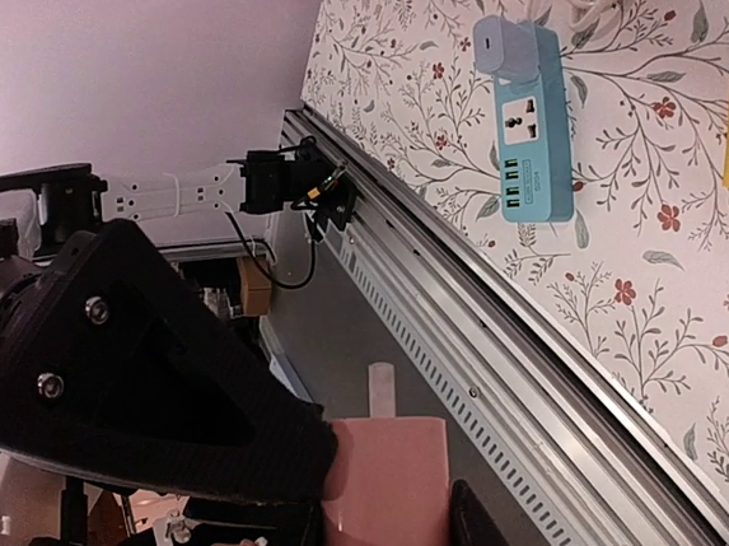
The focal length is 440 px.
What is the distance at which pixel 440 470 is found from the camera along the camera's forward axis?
80mm

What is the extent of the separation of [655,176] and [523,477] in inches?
11.42

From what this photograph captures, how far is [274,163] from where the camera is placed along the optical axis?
0.58 meters

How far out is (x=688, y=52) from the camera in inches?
7.88

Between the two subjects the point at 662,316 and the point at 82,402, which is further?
the point at 662,316

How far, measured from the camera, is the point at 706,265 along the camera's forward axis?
8.46 inches

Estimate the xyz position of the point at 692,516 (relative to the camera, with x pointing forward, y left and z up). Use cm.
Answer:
(22.2, -24.2, -18.1)

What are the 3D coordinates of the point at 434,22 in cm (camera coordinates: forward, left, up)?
(40.8, -7.2, 26.8)

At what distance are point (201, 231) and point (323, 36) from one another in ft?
1.50

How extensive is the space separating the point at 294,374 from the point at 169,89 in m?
0.58

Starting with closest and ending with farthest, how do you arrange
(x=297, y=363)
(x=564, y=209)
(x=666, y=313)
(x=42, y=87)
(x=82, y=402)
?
(x=82, y=402) → (x=666, y=313) → (x=564, y=209) → (x=42, y=87) → (x=297, y=363)

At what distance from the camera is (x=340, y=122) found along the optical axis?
605 millimetres

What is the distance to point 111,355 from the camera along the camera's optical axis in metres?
0.08

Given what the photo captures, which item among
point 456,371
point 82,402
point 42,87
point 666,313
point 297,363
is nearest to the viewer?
point 82,402

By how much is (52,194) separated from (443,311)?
1.426 feet

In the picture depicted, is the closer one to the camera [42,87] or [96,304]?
[96,304]

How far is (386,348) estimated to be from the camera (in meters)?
0.55

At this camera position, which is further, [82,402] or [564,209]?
[564,209]

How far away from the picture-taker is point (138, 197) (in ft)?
1.48

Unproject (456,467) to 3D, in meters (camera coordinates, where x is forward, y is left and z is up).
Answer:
(0.448, -0.101, -0.219)

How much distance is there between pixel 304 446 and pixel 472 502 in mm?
36

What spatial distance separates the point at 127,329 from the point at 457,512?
0.08 meters

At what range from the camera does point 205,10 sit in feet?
1.94
